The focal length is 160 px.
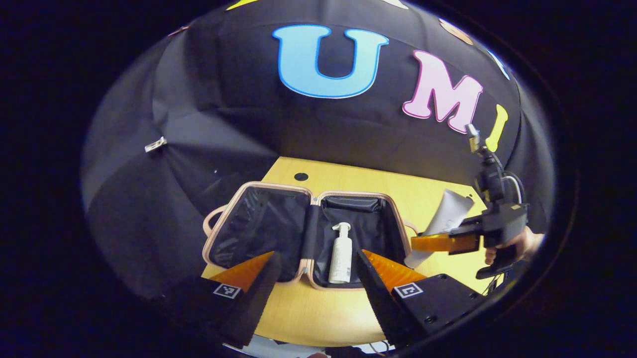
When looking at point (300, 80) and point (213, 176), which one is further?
point (213, 176)

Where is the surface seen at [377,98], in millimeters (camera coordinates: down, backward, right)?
(-292, -408, 171)

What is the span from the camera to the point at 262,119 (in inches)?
20.26

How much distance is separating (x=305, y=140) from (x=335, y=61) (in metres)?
0.34

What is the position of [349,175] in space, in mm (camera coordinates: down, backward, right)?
(-30, -639, 110)

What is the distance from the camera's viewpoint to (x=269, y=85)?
402mm

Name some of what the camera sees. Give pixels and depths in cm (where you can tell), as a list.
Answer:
- small pink-rimmed suitcase (259,185): 47.5 cm
- wooden table (397,186): 61.0 cm
- white pump bottle (341,254): 32.8 cm
- white tube (448,211)

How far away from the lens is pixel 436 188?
1.989ft

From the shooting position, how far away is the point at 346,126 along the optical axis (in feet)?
1.67

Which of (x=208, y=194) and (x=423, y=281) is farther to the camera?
(x=208, y=194)

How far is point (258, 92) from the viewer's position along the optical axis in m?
0.42

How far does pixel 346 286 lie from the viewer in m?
0.28

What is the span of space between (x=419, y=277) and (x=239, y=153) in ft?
2.36

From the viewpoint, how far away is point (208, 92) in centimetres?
40.1

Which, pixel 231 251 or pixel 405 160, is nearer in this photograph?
pixel 231 251

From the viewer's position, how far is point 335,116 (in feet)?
1.59

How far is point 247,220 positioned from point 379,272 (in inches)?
15.97

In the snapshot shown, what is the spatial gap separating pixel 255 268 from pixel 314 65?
0.51m
